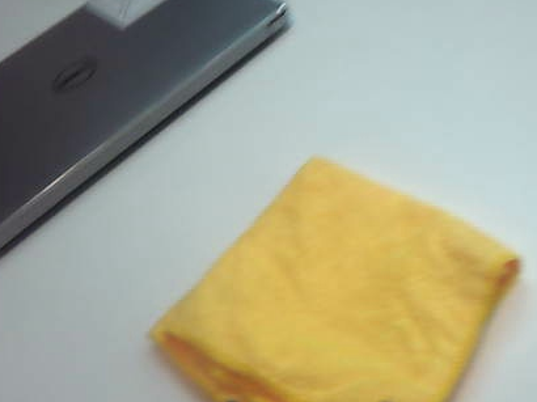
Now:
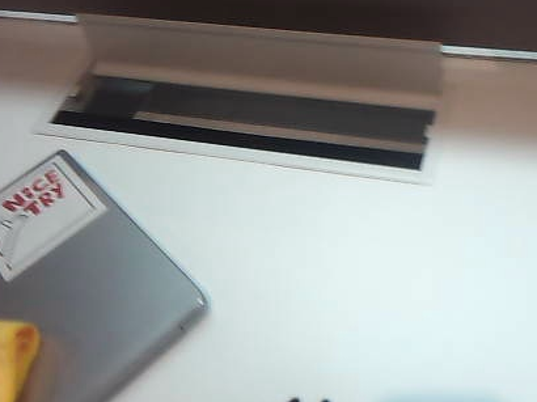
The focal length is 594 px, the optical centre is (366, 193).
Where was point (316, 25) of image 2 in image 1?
out of view
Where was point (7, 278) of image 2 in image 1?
[121, 28]
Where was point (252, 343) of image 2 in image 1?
[325, 40]
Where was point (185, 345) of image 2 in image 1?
[269, 51]
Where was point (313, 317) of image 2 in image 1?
[378, 16]
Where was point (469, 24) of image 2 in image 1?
out of view
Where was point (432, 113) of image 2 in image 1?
out of view
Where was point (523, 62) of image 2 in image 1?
out of view
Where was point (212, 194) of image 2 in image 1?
out of view
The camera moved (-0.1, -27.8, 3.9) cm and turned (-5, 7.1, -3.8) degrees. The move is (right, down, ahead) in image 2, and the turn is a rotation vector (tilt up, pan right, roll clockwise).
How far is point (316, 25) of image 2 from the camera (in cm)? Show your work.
Same point in image 1: out of view, so can't triangulate
Depth by eye ≈ 55.5 cm
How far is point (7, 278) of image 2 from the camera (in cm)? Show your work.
Same point in image 1: (121, 28)
Lens distortion: small
With the camera's turn undone = (121, 28) rotated by (5, -7.1, 3.8) degrees = (35, -62)
Disparity in y = -62 − 278 = -340 px
Pixels from centre = -62 − 193 = -255 px
Depth = (focal length × move down − pixels from centre × move ahead) / disparity = (594 × (-27.8) − (-255) × 3.9) / (-340) = (-16513.2 − (-994.5)) / (-340) = -15518.7 / (-340) = 45.6 cm
